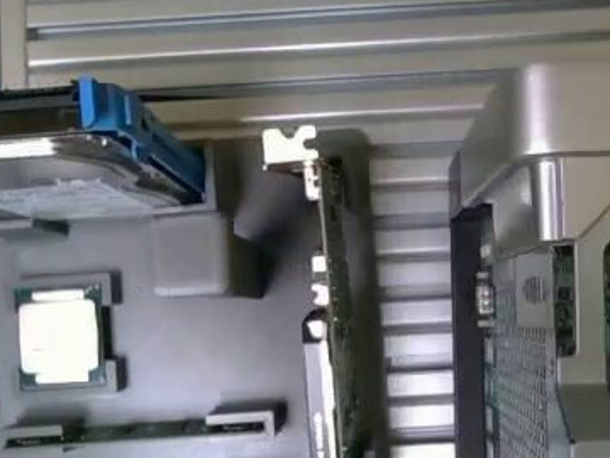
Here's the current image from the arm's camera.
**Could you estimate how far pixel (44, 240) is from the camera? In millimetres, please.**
approx. 382 millimetres

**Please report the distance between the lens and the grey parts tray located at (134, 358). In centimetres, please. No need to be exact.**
approx. 37 centimetres

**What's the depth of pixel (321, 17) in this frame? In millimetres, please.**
approx. 393 millimetres

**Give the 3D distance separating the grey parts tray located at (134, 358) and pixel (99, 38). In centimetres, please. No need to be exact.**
approx. 19 centimetres

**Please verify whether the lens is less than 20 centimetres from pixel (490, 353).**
no

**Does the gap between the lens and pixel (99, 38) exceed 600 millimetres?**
no

